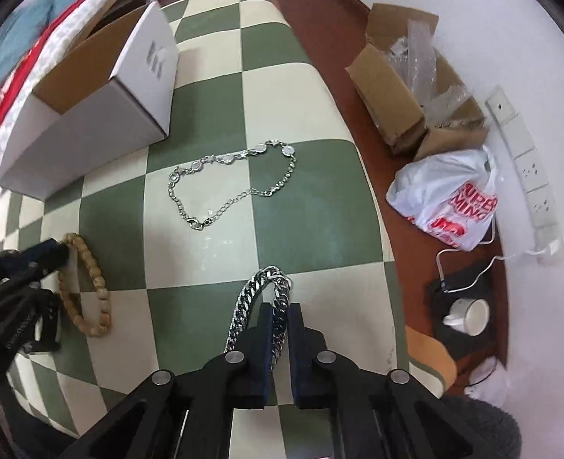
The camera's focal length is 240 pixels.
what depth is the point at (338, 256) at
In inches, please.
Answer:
5.2 in
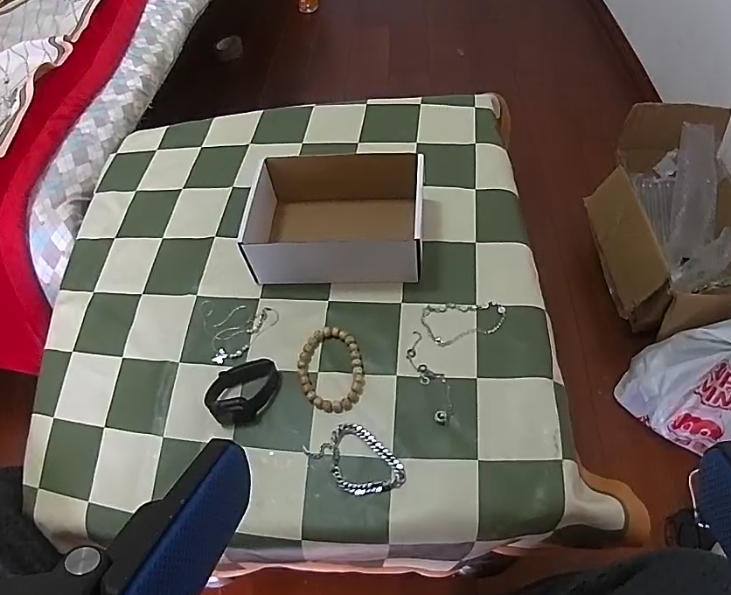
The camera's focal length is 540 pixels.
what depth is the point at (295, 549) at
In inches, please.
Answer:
17.3 in
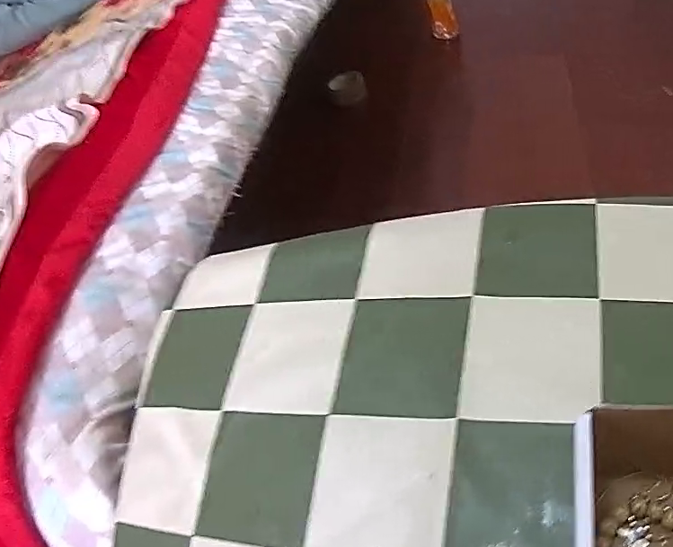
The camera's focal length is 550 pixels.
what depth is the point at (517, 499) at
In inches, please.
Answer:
9.5 in
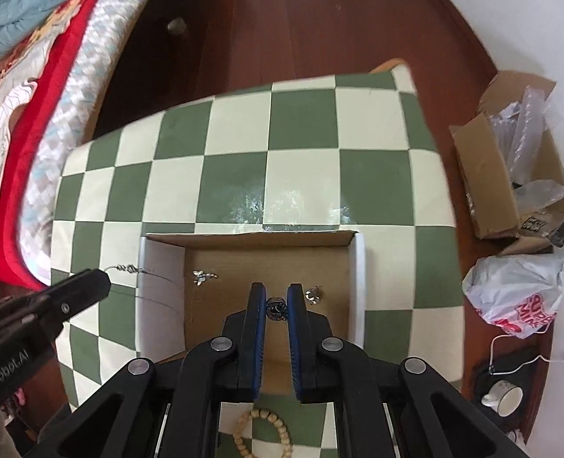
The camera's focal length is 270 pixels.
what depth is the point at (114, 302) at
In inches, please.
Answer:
11.4 in
